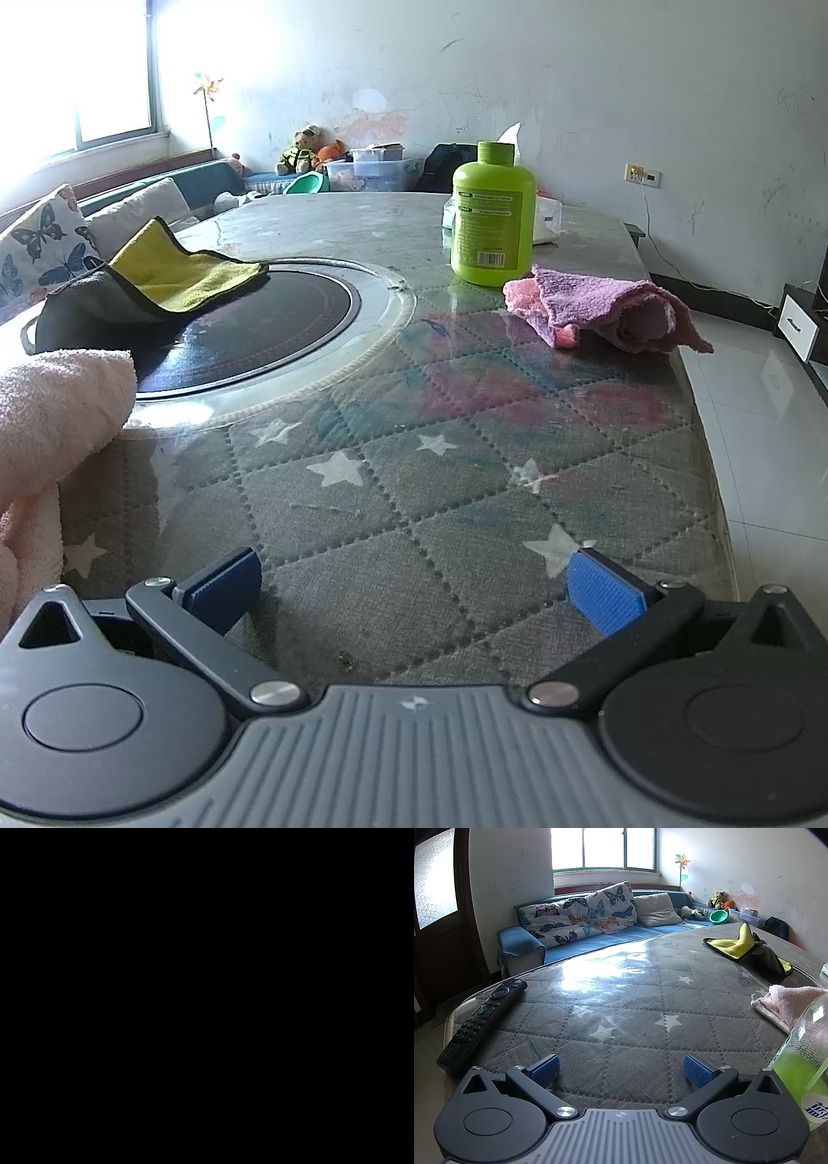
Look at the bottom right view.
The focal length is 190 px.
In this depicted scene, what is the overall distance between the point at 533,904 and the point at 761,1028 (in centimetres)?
182.2

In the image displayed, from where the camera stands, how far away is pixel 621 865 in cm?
238.8

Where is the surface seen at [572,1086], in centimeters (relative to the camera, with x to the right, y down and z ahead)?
(-4.4, 6.0, 14.2)

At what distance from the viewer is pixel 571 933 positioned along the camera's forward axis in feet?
4.670

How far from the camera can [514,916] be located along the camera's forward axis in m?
1.360

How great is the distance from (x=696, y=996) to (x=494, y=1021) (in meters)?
0.256

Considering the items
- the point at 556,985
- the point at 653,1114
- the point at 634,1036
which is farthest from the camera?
the point at 556,985

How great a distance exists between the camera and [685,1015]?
0.707 feet

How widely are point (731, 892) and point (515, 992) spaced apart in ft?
9.499

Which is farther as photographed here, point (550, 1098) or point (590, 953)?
point (590, 953)

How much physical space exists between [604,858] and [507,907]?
5.799 feet

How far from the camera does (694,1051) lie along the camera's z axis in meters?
0.175

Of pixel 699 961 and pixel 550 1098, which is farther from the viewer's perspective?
pixel 699 961

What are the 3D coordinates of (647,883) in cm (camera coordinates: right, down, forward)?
(29.8, -193.3, 244.7)

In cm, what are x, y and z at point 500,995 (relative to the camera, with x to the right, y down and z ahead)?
(-16.3, -2.0, 20.7)

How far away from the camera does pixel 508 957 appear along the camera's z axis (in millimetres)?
840

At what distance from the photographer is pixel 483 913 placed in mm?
1161

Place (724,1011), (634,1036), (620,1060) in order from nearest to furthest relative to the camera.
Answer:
(620,1060) → (634,1036) → (724,1011)

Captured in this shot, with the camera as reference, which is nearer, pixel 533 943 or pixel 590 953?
pixel 590 953

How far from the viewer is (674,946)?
16.09 inches

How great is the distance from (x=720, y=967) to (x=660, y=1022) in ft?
0.697

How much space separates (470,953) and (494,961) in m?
0.273

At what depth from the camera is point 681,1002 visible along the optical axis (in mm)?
237
